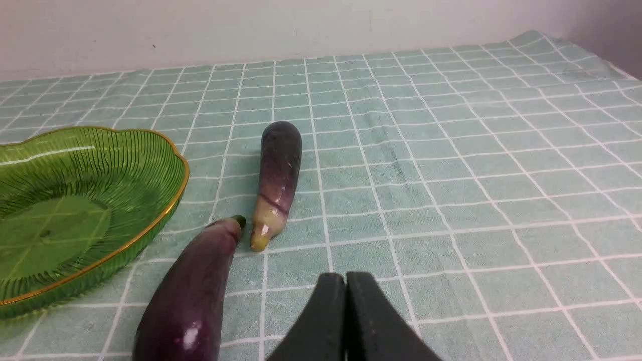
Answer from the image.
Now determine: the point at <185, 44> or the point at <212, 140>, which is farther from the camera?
The point at <185, 44>.
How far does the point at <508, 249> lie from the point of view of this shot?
33.9 centimeters.
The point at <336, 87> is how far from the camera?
62.7 centimeters.
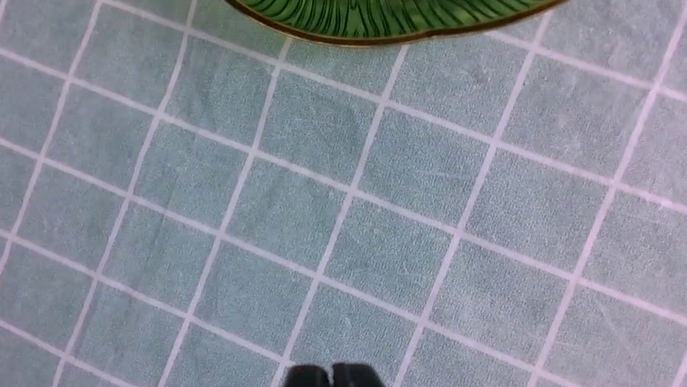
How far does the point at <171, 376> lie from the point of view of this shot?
32.4 centimeters.
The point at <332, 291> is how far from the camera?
31.2 centimeters.
